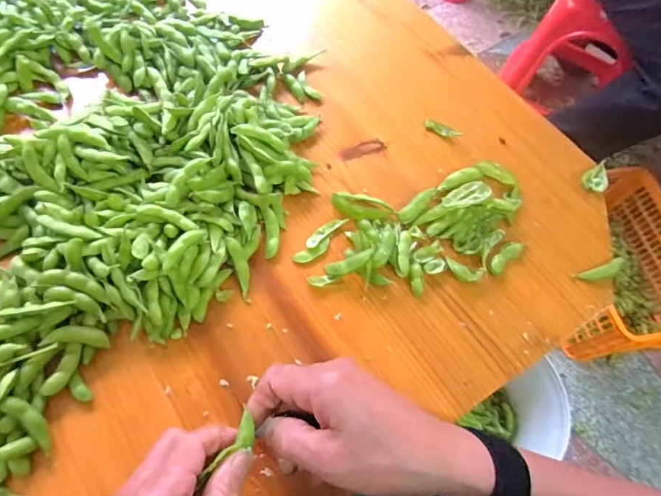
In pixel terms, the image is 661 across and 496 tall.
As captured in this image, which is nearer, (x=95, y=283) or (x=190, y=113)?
(x=95, y=283)

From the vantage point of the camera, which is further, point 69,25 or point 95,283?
point 69,25

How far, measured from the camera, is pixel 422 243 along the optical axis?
1.395 feet

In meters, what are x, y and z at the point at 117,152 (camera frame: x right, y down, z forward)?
(-0.203, -0.090, 0.395)

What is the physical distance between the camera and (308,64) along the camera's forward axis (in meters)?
0.517

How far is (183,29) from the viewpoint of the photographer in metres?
0.491

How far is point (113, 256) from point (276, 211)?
15.0cm

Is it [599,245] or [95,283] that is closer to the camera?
[95,283]

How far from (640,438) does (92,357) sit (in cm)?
134.1

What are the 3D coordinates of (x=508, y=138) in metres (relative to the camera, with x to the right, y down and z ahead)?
(0.190, -0.120, 0.514)

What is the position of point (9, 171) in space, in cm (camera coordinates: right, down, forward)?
(-29.9, -7.1, 37.4)

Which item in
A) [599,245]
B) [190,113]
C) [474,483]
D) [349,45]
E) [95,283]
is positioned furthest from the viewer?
[349,45]

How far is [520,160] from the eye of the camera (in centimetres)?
49.7

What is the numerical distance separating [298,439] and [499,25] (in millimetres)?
2146

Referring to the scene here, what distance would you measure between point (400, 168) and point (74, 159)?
0.318 m

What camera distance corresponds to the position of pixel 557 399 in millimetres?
827

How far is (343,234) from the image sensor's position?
41.9cm

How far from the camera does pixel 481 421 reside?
2.889 ft

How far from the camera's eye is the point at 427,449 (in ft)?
0.835

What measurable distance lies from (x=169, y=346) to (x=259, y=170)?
0.580 feet

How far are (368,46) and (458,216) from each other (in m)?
0.265

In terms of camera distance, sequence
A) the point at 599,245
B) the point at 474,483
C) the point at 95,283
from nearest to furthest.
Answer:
1. the point at 474,483
2. the point at 95,283
3. the point at 599,245

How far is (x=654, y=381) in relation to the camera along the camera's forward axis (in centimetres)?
126.3
